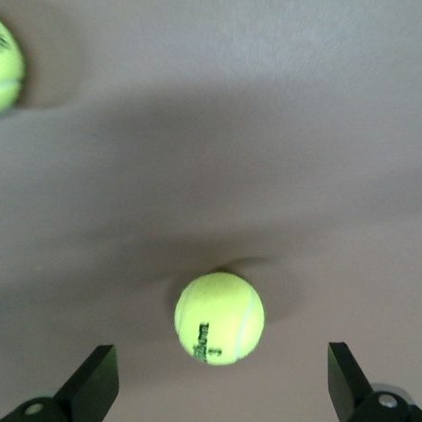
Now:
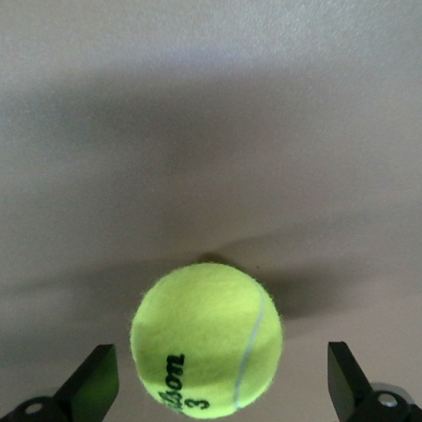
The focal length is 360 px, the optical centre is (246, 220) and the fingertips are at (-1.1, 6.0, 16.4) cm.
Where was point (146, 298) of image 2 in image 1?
[183, 295]
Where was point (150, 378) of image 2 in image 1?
[190, 338]
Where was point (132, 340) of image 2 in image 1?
[176, 320]
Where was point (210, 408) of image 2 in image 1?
[222, 356]
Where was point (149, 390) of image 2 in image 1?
[186, 347]
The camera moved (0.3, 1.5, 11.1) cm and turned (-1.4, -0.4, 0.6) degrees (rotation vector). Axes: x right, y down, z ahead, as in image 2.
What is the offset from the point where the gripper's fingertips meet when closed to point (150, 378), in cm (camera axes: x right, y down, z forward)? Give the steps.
Same point in image 1: (190, 338)
Lens distortion: small
With the camera's turn undone = (190, 338) rotated by (1.4, 0.4, -0.6) degrees = (194, 329)
Shift in y = 329 - 378 = -49 px
Pixels from centre = 329 - 220 = 109 px
Depth = (focal length × move down - pixels from centre × move ahead) / shift = (360 × 1.5 - 109 × 11.1) / (-49) = (540 - 1209.9) / (-49) = -669.9 / (-49) = 13.7 cm
Right of the camera = (x - centre x) × depth / focal length = (150 - 246) × 13.7 / 360 = -3.7 cm
Down from the camera = (y - centre y) × depth / focal length = (378 - 220) × 13.7 / 360 = 6.0 cm
From the fingertips = (right, down, depth) - fingertips = (-3.7, 6.0, 13.7) - (-1.1, 6.0, 16.4) = (-2.6, 0.0, -2.7) cm
Would closing now pinch that exact spot? maybe
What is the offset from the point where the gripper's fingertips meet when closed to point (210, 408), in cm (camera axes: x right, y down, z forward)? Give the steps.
Same point in image 1: (222, 356)
Lens distortion: small
With the camera's turn undone = (222, 356) rotated by (1.4, 0.4, -0.6) degrees = (226, 346)
Shift in y = 346 - 408 = -62 px
Pixels from centre = 346 - 220 = 126 px
Depth = (focal length × move down - pixels from centre × move ahead) / shift = (360 × 1.5 - 126 × 11.1) / (-62) = (540 - 1398.6) / (-62) = -858.6 / (-62) = 13.8 cm
Right of the camera = (x - centre x) × depth / focal length = (210 - 246) × 13.8 / 360 = -1.4 cm
Down from the camera = (y - centre y) × depth / focal length = (408 - 220) × 13.8 / 360 = 7.2 cm
From the fingertips = (right, down, depth) - fingertips = (-1.4, 7.2, 13.8) - (-1.1, 6.0, 16.4) = (-0.3, 1.2, -2.6) cm
Would closing now pinch that exact spot? maybe
